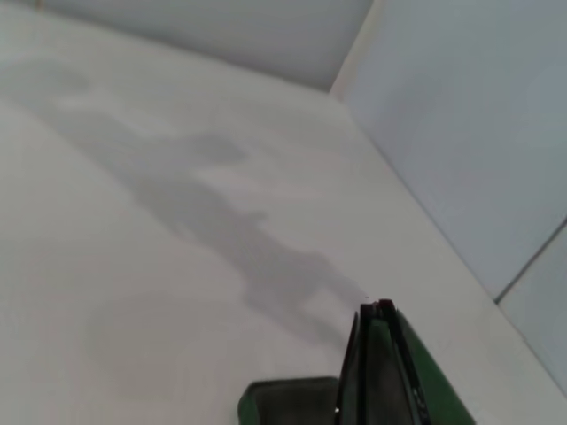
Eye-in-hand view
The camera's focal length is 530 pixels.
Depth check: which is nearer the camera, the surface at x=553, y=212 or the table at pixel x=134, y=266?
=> The table at pixel x=134, y=266
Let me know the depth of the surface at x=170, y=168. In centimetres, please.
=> 44.2 cm
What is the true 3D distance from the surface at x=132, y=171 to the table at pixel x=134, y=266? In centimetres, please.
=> 11.0 cm
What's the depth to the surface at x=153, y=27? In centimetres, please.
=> 63.6 cm
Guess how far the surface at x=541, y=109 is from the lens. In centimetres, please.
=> 45.3 cm
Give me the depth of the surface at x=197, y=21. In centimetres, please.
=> 64.9 cm
